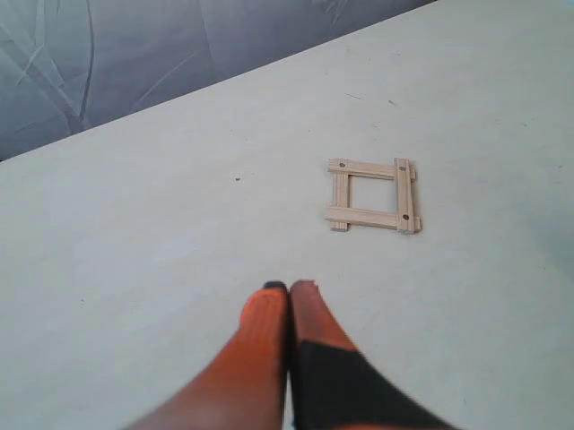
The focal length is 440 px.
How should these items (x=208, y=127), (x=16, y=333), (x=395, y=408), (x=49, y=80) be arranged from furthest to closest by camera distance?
(x=49, y=80)
(x=208, y=127)
(x=16, y=333)
(x=395, y=408)

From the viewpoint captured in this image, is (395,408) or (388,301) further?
(388,301)

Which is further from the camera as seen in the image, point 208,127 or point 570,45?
point 570,45

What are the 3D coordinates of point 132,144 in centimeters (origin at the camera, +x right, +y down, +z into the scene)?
(-21.4, -7.1, 61.8)

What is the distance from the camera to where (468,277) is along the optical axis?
476 mm

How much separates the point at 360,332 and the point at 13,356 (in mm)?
342

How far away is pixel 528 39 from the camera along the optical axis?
2.481 ft

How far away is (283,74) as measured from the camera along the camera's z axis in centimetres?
71.1

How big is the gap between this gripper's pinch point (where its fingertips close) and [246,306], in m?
0.348

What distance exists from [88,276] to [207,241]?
0.133 metres

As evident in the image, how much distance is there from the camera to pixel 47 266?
499mm

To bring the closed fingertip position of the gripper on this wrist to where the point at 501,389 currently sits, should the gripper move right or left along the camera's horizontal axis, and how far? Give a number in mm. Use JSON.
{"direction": "right", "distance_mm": 195}

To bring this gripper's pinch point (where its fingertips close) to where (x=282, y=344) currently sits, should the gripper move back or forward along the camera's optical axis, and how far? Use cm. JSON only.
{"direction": "back", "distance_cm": 3.1}

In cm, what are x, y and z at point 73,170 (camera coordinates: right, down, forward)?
(-28.1, -3.3, 58.9)

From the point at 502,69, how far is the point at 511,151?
18.7cm

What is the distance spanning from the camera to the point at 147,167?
59.0cm

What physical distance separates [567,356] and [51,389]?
486 mm

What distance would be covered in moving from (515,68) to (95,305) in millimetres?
688

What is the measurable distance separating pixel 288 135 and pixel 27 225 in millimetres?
347

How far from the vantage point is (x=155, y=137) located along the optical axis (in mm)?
626

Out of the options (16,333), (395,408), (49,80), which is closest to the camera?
(395,408)

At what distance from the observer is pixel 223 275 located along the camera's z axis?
1.592ft

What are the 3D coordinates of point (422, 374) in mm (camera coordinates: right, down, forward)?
(128, 167, 415)

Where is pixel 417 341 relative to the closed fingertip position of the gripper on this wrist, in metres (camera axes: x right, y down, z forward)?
(0.127, 0.111, 0.314)

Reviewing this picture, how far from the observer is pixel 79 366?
1.406 feet

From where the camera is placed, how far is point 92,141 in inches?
24.51

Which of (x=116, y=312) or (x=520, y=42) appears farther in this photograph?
(x=520, y=42)
